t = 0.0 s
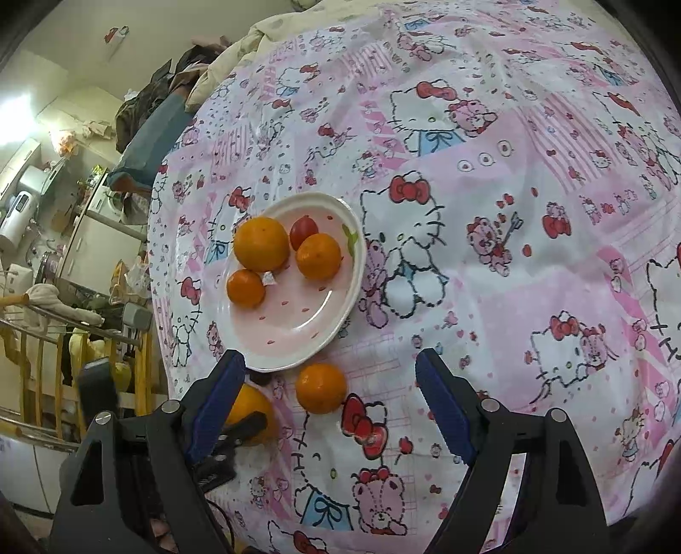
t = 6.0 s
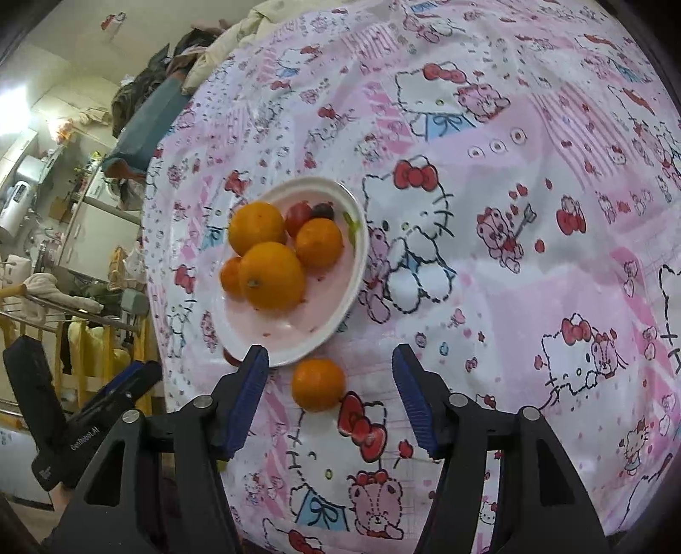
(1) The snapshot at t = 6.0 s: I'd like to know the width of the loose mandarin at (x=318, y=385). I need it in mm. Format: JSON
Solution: {"value_mm": 42}
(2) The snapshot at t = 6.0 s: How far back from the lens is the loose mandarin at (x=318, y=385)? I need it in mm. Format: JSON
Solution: {"value_mm": 179}
